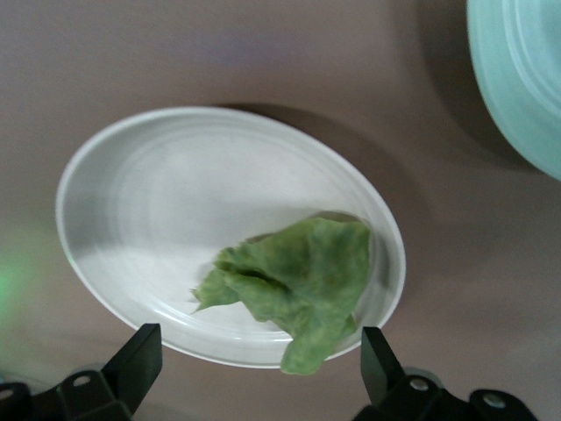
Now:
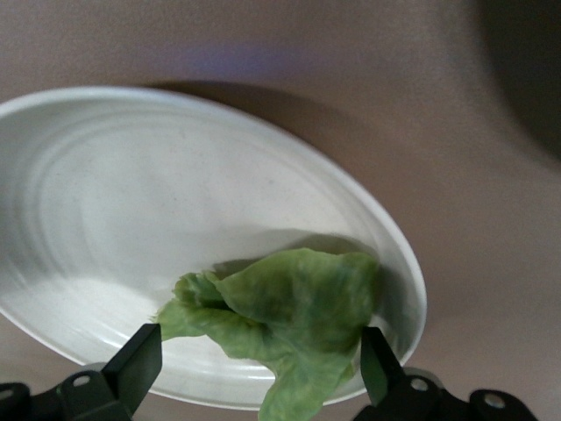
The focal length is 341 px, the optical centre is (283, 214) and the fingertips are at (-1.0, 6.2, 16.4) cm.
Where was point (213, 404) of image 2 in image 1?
[242, 365]
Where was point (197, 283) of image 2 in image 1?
[233, 255]
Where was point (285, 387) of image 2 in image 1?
[302, 334]
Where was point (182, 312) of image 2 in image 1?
[222, 278]
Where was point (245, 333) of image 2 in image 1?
[272, 292]
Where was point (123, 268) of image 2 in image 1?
[175, 245]
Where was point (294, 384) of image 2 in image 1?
[310, 330]
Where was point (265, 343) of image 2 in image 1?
[287, 300]
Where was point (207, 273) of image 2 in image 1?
[242, 245]
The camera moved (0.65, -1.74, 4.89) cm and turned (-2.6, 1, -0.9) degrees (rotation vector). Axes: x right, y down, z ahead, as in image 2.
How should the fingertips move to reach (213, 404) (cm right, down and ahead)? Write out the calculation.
Match in image 1: (242, 365)
Lens distortion: small
Corrected for the turn = (242, 365) rotated by (2.6, -1, 0.9) degrees = (235, 346)
Disparity in y = 346 - 404 = -58 px
Pixels from centre = 346 - 214 = 132 px
Depth = (focal length × move down - pixels from centre × move ahead) / disparity = (341 × (-1.74) - 132 × 4.89) / (-58) = (-593.34 - 645.48) / (-58) = -1238.82 / (-58) = 21.4 cm
Right of the camera ≈ -4.4 cm
Down from the camera ≈ 12.1 cm
From the fingertips = (right, down, depth) - fingertips = (-4.4, 12.1, 21.4) - (-1.0, 6.2, 16.4) = (-3.4, 5.9, 5.0) cm
Between the fingers? no
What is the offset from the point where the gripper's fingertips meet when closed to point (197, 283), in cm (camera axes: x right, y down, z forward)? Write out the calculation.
Match in image 1: (233, 255)
Lens distortion: small
Corrected for the turn = (233, 255) rotated by (2.6, -1, 0.9) degrees = (227, 239)
Disparity in y = 239 - 283 = -44 px
Pixels from centre = 239 - 214 = 25 px
Depth = (focal length × move down - pixels from centre × move ahead) / disparity = (341 × (-1.74) - 25 × 4.89) / (-44) = (-593.34 - 122.25) / (-44) = -715.59 / (-44) = 16.3 cm
Right of the camera = (x - centre x) × depth / focal length = (197 - 283) × 16.3 / 341 = -4.1 cm
Down from the camera = (y - centre y) × depth / focal length = (283 - 214) × 16.3 / 341 = 3.3 cm
From the fingertips = (right, down, depth) - fingertips = (-4.1, 3.3, 16.3) - (-1.0, 6.2, 16.4) = (-3.1, -2.9, -0.1) cm
Between the fingers? no
